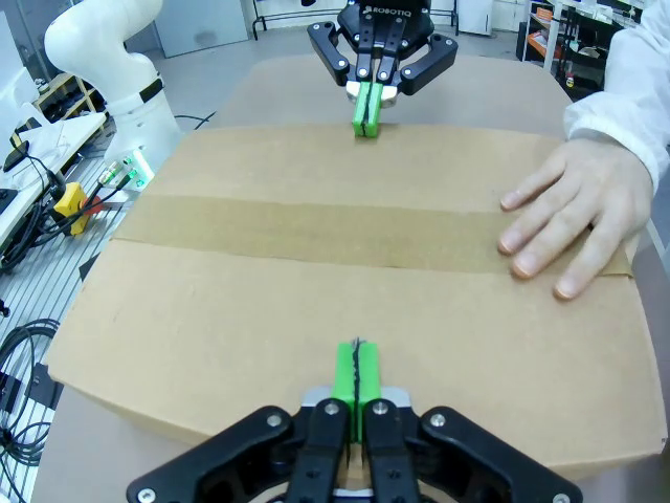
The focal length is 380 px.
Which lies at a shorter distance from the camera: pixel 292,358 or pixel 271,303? Pixel 292,358
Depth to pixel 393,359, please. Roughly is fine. 16 cm
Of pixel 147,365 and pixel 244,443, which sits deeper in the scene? Pixel 147,365
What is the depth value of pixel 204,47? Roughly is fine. 344 cm
